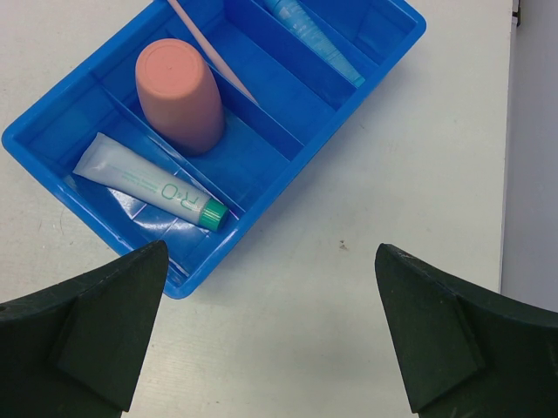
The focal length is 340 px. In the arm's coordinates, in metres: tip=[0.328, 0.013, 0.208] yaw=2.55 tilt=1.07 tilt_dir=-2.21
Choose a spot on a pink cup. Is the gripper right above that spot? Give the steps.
Pink cup: pixel (175, 82)
Spot straight below the gripper: (253, 265)
Error right in the image ≈ -0.067 m
Error up in the image ≈ 0.136 m
Image right, in the arm's axes = (cos(yaw), sin(yaw)) = (cos(2.55), sin(2.55)) = (-0.830, 0.558)
Image up, in the arm's axes = (-sin(yaw), cos(yaw)) = (-0.558, -0.830)
Move = error right × image right + error up × image up = -0.067 × (-0.830, 0.558) + 0.136 × (-0.558, -0.830) = (-0.020, -0.150) m
New position = tip + move = (0.328, 0.013) + (-0.020, -0.150) = (0.308, -0.137) m
Length of the move = √((-0.020)² + (-0.150)²) = 0.151 m
Lined up (within 0.02 m)? 0.151 ≥ 0.02, so no
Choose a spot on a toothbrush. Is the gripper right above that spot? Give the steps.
Toothbrush: pixel (210, 51)
Spot straight below the gripper: (253, 265)
Error right in the image ≈ -0.047 m
Error up in the image ≈ 0.197 m
Image right, in the arm's axes = (cos(yaw), sin(yaw)) = (cos(2.55), sin(2.55)) = (-0.830, 0.558)
Image up, in the arm's axes = (-sin(yaw), cos(yaw)) = (-0.558, -0.830)
Move = error right × image right + error up × image up = -0.047 × (-0.830, 0.558) + 0.197 × (-0.558, -0.830) = (-0.071, -0.190) m
New position = tip + move = (0.328, 0.013) + (-0.071, -0.190) = (0.257, -0.177) m
Length of the move = √((-0.071)² + (-0.190)²) = 0.203 m
Lined up (within 0.02 m)? 0.203 ≥ 0.02, so no
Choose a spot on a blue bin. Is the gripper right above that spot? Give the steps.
Blue bin: pixel (272, 138)
Spot straight below the gripper: (253, 265)
Error right in the image ≈ 0.016 m
Error up in the image ≈ 0.130 m
Image right, in the arm's axes = (cos(yaw), sin(yaw)) = (cos(2.55), sin(2.55)) = (-0.830, 0.558)
Image up, in the arm's axes = (-sin(yaw), cos(yaw)) = (-0.558, -0.830)
Move = error right × image right + error up × image up = 0.016 × (-0.830, 0.558) + 0.130 × (-0.558, -0.830) = (-0.086, -0.099) m
New position = tip + move = (0.328, 0.013) + (-0.086, -0.099) = (0.242, -0.086) m
Length of the move = √((-0.086)² + (-0.099)²) = 0.131 m
Lined up (within 0.02 m)? 0.131 ≥ 0.02, so no
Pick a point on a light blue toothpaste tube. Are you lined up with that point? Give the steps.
Light blue toothpaste tube: pixel (289, 12)
Spot straight below the gripper: (253, 265)
Error right in the image ≈ 0.033 m
Error up in the image ≈ 0.274 m
Image right, in the arm's axes = (cos(yaw), sin(yaw)) = (cos(2.55), sin(2.55)) = (-0.830, 0.558)
Image up, in the arm's axes = (-sin(yaw), cos(yaw)) = (-0.558, -0.830)
Move = error right × image right + error up × image up = 0.033 × (-0.830, 0.558) + 0.274 × (-0.558, -0.830) = (-0.180, -0.209) m
New position = tip + move = (0.328, 0.013) + (-0.180, -0.209) = (0.148, -0.196) m
Length of the move = √((-0.180)² + (-0.209)²) = 0.276 m
Lined up (within 0.02 m)? 0.276 ≥ 0.02, so no
